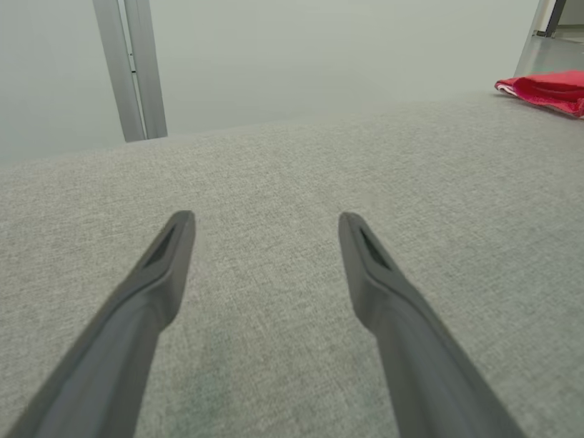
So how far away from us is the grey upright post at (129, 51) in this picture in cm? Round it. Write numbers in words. fifty centimetres
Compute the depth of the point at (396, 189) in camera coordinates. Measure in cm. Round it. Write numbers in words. twenty-two centimetres
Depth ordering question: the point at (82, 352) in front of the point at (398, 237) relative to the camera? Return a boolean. true
